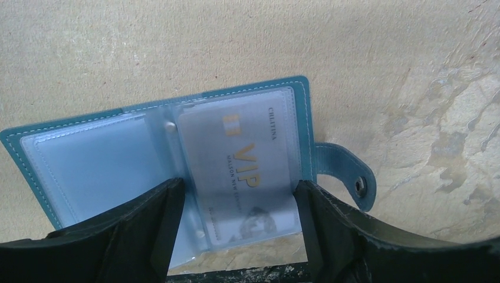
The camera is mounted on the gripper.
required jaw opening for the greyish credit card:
2.2 in
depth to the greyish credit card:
5.3 in
